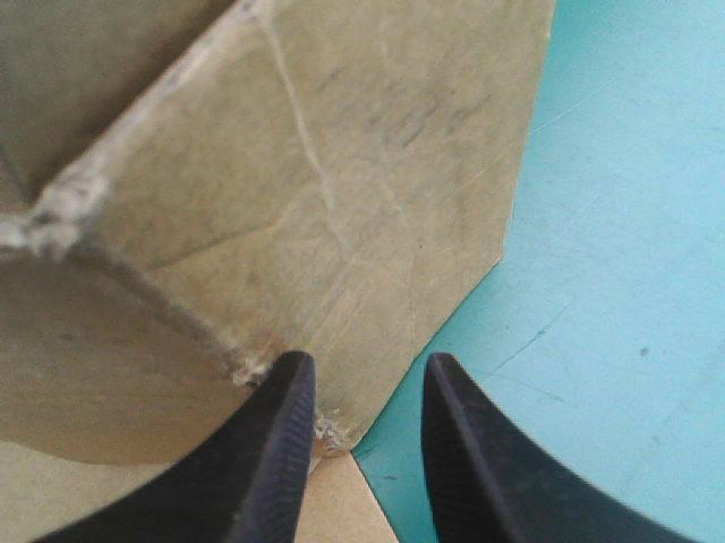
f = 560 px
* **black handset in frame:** N
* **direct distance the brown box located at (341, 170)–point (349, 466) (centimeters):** 15.3
